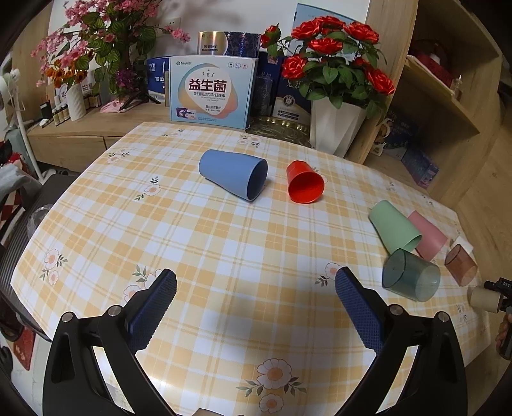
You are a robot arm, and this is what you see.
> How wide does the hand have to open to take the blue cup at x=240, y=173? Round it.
6 cm
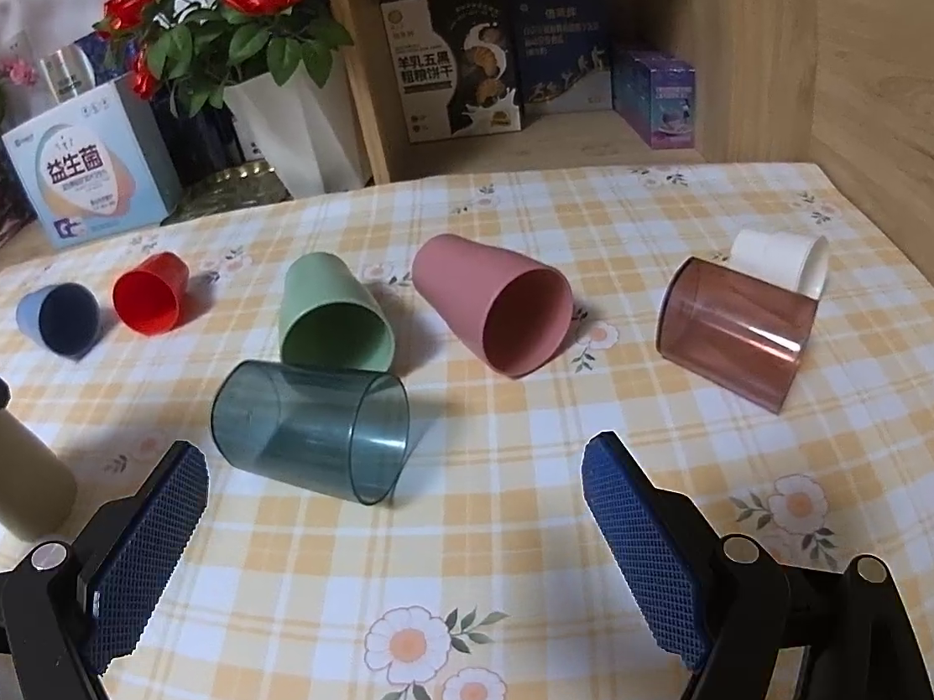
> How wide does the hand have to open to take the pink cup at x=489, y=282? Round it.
6 cm
